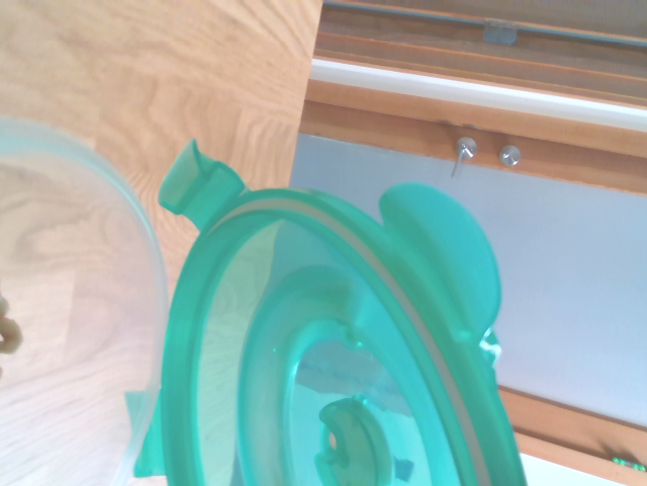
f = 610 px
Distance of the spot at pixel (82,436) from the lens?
0.320m

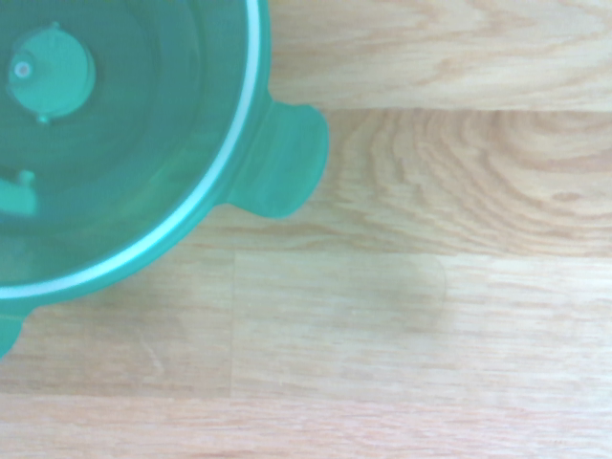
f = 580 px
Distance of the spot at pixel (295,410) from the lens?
0.164m

